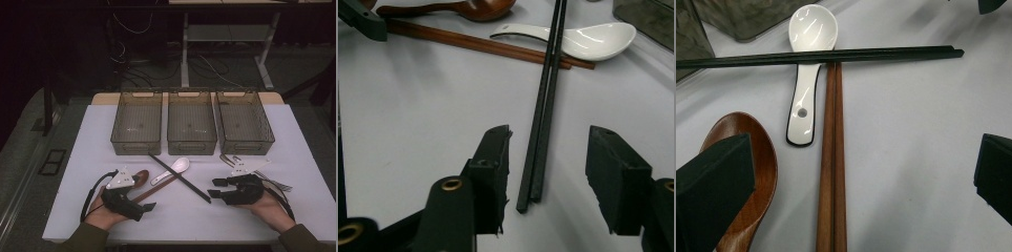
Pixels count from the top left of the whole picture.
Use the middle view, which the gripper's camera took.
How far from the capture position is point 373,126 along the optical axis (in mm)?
207

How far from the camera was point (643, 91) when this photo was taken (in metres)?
0.167

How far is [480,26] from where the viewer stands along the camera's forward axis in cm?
25.5

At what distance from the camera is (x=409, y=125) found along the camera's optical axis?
0.198m

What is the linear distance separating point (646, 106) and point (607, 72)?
0.135ft

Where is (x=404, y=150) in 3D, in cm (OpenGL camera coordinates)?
(-7.4, -1.8, -18.5)

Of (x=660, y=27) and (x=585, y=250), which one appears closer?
(x=585, y=250)

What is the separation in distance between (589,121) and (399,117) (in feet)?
0.493

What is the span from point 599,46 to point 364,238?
0.612 ft

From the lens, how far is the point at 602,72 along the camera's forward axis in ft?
0.609

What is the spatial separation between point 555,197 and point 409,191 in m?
0.096

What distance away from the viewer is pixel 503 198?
0.084 meters

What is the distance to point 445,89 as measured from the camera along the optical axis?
213 millimetres

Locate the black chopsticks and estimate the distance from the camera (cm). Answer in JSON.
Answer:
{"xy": [545, 103], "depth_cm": 17.5}

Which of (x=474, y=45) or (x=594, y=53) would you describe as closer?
(x=594, y=53)

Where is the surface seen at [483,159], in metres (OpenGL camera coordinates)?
(-0.007, -0.010, -0.077)

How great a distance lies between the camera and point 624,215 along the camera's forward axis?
0.069 meters
